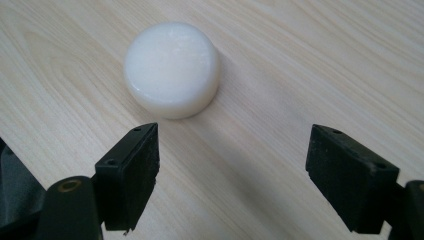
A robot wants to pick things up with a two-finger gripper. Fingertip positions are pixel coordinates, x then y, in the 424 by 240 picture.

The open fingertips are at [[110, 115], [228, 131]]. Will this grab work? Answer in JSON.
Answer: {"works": false, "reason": "slips"}

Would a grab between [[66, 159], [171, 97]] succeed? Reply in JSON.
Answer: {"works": false, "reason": "finger_hits_object"}

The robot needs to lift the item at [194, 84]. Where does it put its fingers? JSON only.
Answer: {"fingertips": [[123, 102], [229, 59]]}

